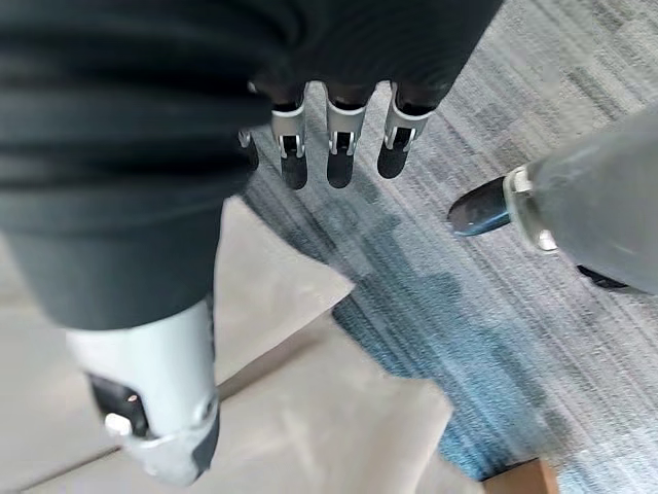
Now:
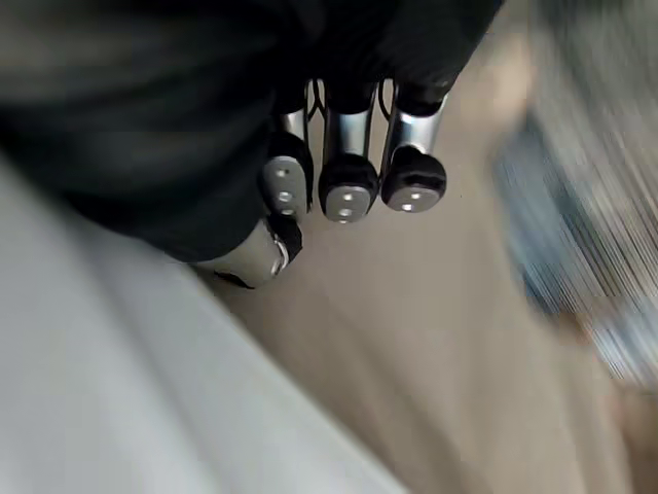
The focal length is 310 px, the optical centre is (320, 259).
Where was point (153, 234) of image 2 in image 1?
on the gripper
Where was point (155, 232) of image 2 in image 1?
on the gripper
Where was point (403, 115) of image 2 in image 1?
on the gripper
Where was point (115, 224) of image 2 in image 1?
on the gripper
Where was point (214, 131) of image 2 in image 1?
on the gripper
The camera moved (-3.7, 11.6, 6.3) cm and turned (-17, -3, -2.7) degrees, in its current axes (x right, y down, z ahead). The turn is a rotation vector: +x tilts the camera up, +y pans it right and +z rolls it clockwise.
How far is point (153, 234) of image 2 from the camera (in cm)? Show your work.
In image 1: it moves with the camera, so can't triangulate
Depth ≈ 7.7 cm
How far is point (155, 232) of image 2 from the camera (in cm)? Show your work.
In image 1: it moves with the camera, so can't triangulate
Depth ≈ 7.5 cm
